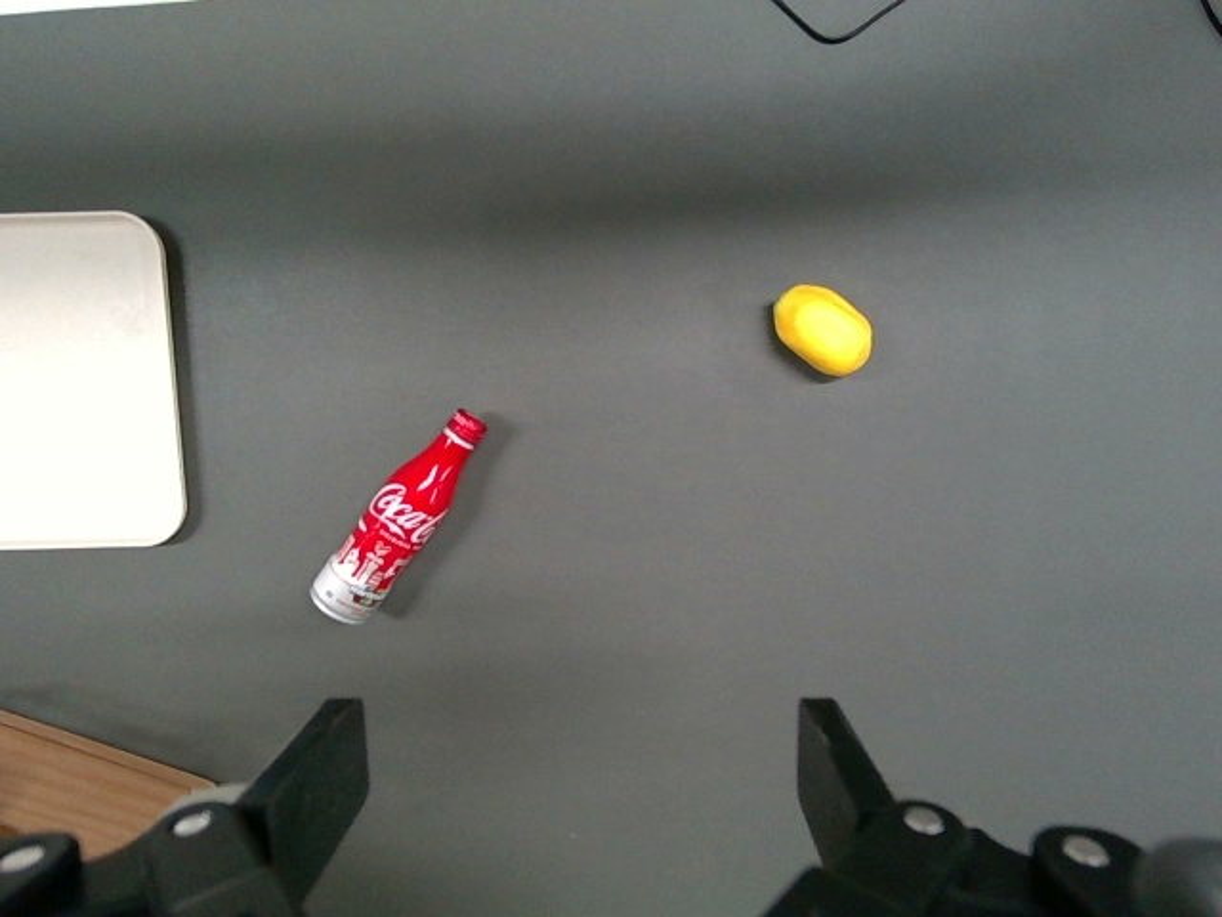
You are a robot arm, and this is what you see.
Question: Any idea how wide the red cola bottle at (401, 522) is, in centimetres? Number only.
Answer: 5.2

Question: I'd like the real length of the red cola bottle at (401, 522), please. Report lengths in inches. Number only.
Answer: 7.8

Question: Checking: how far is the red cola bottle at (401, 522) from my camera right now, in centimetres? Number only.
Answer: 56.1

